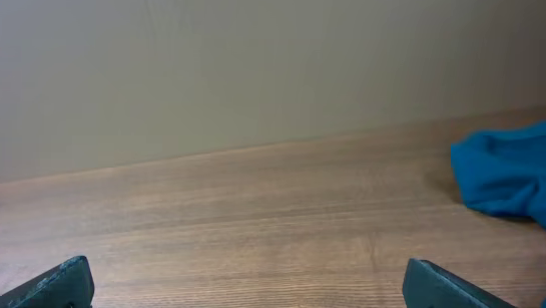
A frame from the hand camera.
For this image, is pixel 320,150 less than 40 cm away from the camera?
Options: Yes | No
No
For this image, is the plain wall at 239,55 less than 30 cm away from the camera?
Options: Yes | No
No
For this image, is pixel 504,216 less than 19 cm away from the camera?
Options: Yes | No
No
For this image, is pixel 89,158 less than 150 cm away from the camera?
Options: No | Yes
Yes
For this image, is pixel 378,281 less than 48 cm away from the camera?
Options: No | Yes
Yes
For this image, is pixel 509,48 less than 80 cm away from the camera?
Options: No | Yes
Yes
